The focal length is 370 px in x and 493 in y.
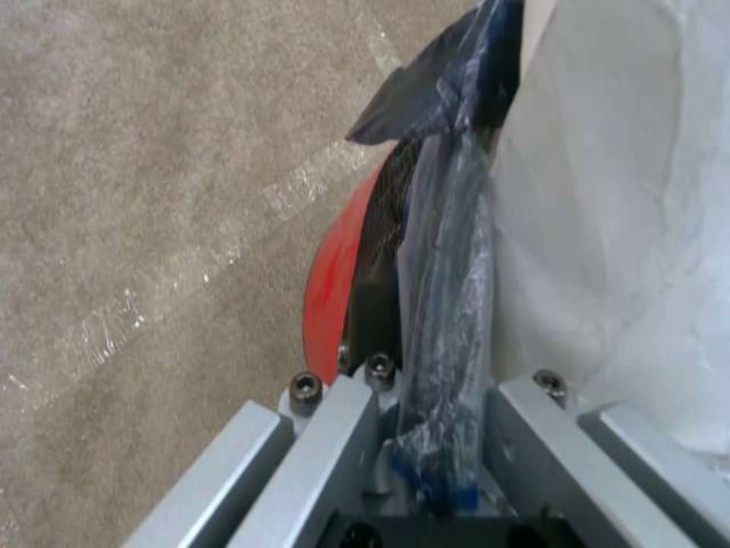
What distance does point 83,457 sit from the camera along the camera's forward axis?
346 millimetres

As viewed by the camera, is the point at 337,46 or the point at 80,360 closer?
the point at 80,360

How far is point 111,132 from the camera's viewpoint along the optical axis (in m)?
0.444

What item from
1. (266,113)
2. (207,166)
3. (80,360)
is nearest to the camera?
(80,360)

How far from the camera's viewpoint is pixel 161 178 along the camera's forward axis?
0.443 metres

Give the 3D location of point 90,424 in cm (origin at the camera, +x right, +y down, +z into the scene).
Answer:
(-26.1, 11.0, 35.5)

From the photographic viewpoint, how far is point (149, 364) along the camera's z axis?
0.383m

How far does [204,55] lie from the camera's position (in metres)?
0.514

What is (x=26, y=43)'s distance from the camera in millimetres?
454

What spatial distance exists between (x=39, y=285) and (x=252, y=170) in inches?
9.40

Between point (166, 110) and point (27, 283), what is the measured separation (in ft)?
0.687

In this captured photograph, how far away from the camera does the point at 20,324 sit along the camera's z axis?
36.2 cm

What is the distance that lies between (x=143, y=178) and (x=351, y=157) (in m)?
0.263

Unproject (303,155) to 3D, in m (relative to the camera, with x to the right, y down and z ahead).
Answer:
(-0.081, -0.118, 0.506)

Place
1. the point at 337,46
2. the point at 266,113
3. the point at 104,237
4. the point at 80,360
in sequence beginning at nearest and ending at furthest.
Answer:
the point at 80,360, the point at 104,237, the point at 266,113, the point at 337,46

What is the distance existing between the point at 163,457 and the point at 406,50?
1.844 ft

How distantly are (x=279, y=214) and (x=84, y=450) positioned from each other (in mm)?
270

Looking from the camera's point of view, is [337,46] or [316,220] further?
[337,46]

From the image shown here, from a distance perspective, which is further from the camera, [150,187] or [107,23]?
[107,23]

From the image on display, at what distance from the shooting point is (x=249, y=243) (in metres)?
0.450

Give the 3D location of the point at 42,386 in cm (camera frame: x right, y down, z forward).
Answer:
(-30.6, 8.2, 35.3)

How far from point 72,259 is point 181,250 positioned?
0.346 feet

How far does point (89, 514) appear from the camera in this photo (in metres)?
0.335
